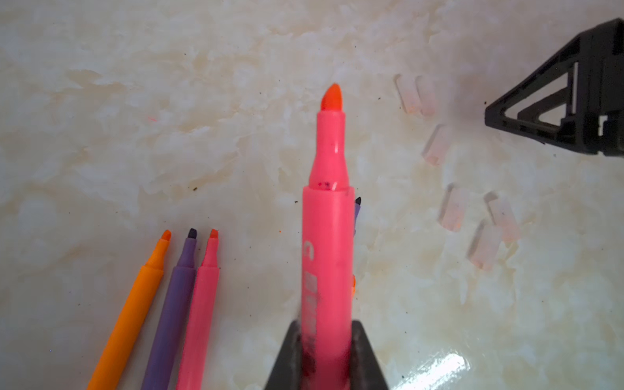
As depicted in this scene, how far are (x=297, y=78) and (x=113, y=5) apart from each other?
191 millimetres

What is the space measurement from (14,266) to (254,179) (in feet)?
0.566

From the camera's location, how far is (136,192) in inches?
8.58

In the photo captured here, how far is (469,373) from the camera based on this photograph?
205mm

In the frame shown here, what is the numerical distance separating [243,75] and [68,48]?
6.13 inches

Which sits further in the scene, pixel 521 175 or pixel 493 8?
pixel 493 8

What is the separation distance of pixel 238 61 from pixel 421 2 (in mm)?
229

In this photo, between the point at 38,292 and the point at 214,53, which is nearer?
the point at 38,292

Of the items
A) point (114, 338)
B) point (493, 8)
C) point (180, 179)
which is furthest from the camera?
point (493, 8)

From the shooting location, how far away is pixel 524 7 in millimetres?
323

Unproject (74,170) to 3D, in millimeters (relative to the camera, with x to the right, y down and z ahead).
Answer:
(-187, -18, 218)

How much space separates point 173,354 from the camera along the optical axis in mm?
183

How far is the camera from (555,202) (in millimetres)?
251

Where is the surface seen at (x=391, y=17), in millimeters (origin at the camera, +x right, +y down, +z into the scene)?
(91, -191, 295)

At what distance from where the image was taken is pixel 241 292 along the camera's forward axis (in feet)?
0.674

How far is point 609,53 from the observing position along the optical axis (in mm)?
132

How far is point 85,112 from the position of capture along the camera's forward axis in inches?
9.13

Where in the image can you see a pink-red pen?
(326,235)
